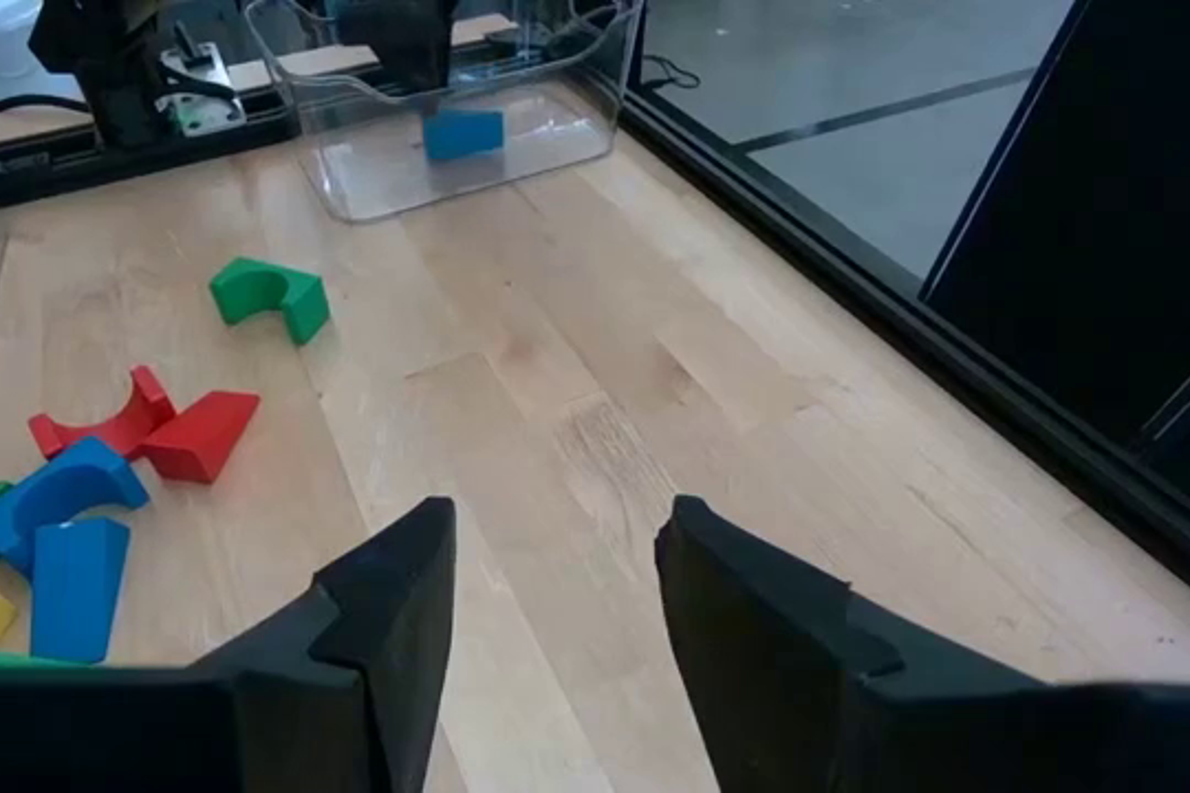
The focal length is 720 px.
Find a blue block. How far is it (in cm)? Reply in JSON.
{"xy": [84, 481], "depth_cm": 32.1}
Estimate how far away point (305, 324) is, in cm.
40.8
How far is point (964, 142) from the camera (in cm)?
219.1
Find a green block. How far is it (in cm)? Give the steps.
Position in the image: (256, 287)
Endpoints: (210, 283), (329, 315)
Size in pixels = √((329 − 210)² + (315 − 283)²) = 123 px
Physical size ≈ 7.0 cm
Distance from the camera = focal length × physical size ÷ size in pixels = 720 × 7.0 ÷ 123 = 41.0 cm
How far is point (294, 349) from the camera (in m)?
0.412
